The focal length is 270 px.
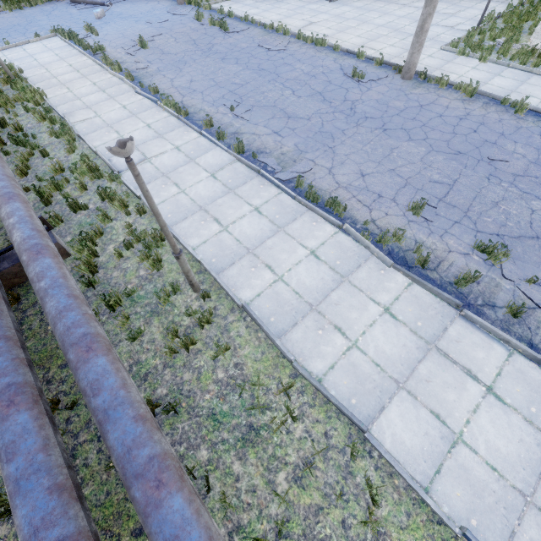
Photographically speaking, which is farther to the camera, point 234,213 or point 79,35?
point 79,35

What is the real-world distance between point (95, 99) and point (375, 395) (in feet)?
46.8

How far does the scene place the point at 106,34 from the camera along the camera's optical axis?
1559cm

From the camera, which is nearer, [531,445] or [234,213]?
[531,445]

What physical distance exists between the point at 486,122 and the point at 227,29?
1414cm

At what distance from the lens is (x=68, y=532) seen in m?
2.81

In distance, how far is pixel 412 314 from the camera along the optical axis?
5312 mm

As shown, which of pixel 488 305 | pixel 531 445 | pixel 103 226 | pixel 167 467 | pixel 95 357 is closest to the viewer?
pixel 167 467

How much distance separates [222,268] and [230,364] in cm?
215

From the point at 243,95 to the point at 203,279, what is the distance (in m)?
8.57

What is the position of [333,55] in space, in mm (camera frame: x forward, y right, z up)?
(12656, 2947, 10066)

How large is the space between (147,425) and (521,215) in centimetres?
897

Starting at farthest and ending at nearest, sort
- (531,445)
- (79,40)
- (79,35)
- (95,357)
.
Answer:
(79,35)
(79,40)
(531,445)
(95,357)

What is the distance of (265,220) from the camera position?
22.6ft

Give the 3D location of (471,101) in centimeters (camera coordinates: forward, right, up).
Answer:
(984, 730, 616)

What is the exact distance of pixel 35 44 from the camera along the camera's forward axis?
49.4ft

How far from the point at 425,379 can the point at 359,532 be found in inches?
94.9

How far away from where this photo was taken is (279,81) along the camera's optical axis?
37.1 ft

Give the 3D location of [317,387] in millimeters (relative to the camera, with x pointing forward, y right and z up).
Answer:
(4508, 782, -1951)

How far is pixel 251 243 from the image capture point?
6461mm

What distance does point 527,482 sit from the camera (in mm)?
3834

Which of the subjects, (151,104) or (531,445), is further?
(151,104)

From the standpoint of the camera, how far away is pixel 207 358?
196 inches
